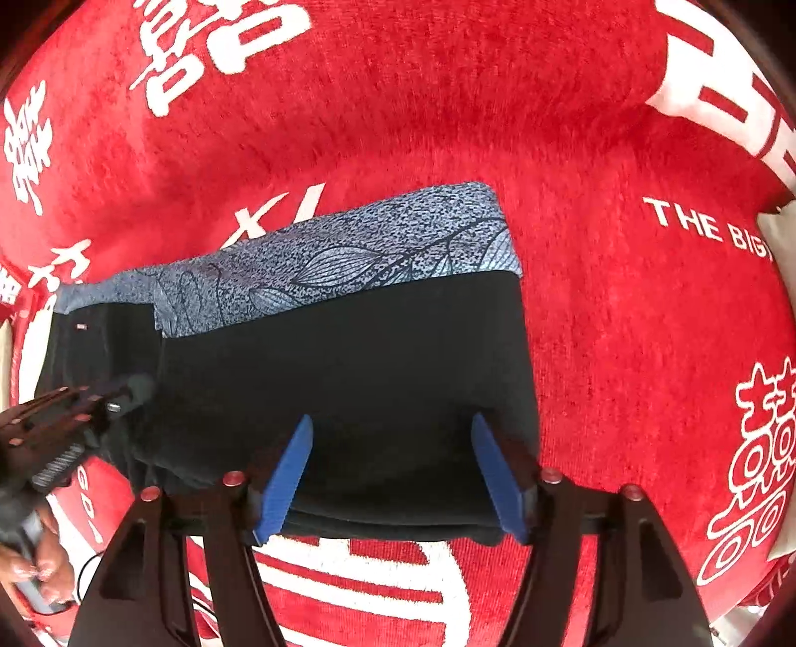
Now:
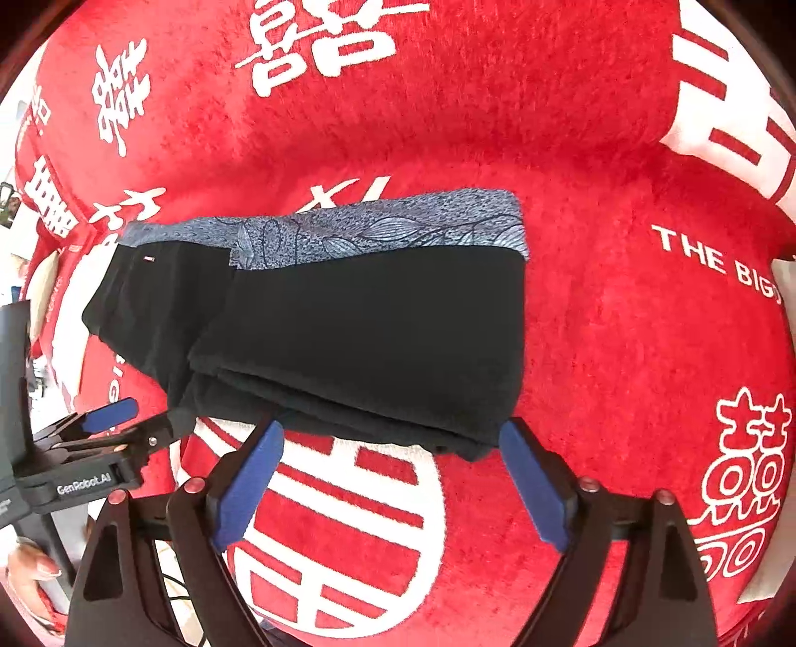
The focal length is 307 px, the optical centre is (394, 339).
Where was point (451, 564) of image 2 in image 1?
[482, 626]
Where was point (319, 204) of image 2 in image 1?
[245, 233]
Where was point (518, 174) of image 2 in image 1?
[480, 157]
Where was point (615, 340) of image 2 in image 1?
[629, 349]
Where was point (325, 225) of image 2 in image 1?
[249, 269]
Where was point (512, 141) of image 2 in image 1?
[469, 117]
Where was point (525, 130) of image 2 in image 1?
[485, 102]
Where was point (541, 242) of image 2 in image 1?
[525, 238]
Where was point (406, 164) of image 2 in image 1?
[341, 165]
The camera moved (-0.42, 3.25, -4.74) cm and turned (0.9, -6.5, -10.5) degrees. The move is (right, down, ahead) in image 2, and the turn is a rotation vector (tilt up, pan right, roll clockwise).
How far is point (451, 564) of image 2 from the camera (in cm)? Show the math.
In image 1: (482, 626)
Lens distortion: too large to triangulate
Estimated depth ≈ 15.1 cm
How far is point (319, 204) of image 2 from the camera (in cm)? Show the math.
In image 1: (245, 233)
Lens distortion: too large to triangulate
Estimated depth ≈ 28.6 cm
